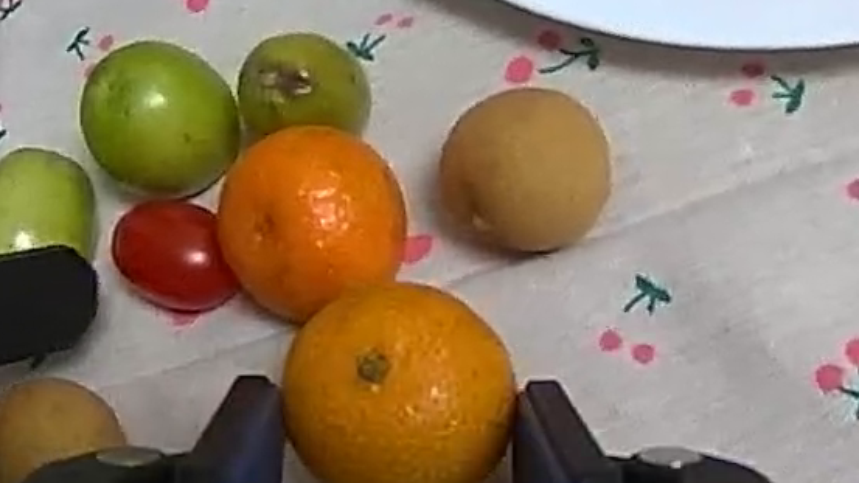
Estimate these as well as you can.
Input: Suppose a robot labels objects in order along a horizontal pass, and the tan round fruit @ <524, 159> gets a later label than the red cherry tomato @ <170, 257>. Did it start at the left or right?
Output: Left.
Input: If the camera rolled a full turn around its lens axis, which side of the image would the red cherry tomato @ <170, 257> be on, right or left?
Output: Left.
